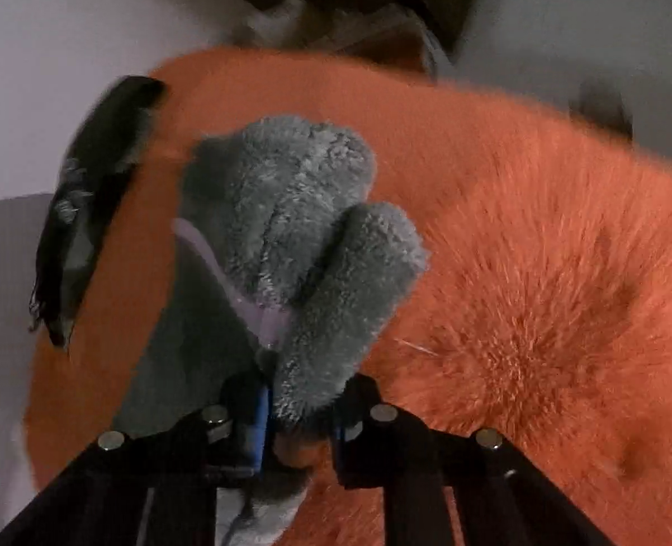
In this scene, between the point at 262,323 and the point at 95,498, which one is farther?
the point at 262,323

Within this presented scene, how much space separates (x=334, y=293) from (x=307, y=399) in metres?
0.03

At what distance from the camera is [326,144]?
95 millimetres

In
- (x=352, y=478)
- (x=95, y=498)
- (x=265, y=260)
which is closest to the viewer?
(x=95, y=498)

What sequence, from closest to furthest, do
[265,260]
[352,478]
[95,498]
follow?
[95,498], [352,478], [265,260]

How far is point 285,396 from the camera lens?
0.09 meters

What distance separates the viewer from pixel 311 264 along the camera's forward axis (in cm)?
9.4

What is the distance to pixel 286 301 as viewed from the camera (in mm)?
97

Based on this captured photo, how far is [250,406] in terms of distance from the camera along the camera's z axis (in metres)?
0.08

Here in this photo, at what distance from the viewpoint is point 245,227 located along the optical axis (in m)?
0.10

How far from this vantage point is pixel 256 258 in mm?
95

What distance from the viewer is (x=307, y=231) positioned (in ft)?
0.30

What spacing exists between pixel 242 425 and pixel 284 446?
2.7 centimetres

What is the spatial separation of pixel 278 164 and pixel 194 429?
0.07 meters

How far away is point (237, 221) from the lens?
9.6cm

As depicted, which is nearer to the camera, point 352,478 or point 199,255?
point 352,478

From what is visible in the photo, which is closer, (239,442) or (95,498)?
(95,498)

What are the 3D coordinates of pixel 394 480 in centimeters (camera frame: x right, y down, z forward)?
(1.2, 4.0, 5.8)

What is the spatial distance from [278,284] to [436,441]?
0.06 meters

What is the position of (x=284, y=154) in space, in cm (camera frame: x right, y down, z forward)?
(-1.5, -3.4, 9.5)

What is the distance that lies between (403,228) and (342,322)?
0.089ft

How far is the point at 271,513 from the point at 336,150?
0.413 feet

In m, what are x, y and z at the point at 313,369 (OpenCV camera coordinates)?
(-0.005, 0.025, 0.087)
